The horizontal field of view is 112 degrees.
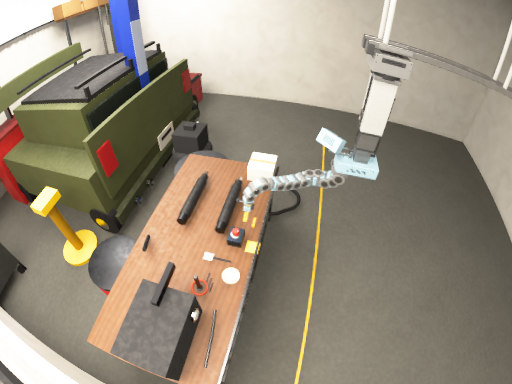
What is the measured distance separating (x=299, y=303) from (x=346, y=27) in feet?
16.069

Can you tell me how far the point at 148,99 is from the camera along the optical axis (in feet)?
10.467

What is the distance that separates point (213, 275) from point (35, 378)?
1.653 meters

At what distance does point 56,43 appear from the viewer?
12.996ft

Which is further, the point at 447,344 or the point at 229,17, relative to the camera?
the point at 229,17

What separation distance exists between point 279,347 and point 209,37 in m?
5.769

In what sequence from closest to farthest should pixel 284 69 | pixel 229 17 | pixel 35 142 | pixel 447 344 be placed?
pixel 447 344, pixel 35 142, pixel 229 17, pixel 284 69

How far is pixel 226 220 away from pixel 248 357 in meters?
1.378

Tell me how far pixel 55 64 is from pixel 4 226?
3.040 metres

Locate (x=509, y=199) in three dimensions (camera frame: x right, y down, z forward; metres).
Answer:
(4.727, 0.140, 3.277)

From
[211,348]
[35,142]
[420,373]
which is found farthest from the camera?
[35,142]

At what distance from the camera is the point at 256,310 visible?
100.93 inches

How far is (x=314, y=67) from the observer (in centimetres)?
504.6

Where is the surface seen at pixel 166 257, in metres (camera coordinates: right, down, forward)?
(-0.737, 0.540, 2.035)

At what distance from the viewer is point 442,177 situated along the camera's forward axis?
4.136m

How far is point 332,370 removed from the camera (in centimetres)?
209.4

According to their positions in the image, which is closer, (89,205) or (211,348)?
(211,348)

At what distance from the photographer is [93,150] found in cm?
238.0

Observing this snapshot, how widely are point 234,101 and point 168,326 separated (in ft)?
17.106

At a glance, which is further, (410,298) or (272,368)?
(410,298)

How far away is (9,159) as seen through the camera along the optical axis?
2726mm

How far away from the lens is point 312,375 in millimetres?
2070

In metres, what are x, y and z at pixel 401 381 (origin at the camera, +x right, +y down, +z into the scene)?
(1.503, 1.957, 1.922)
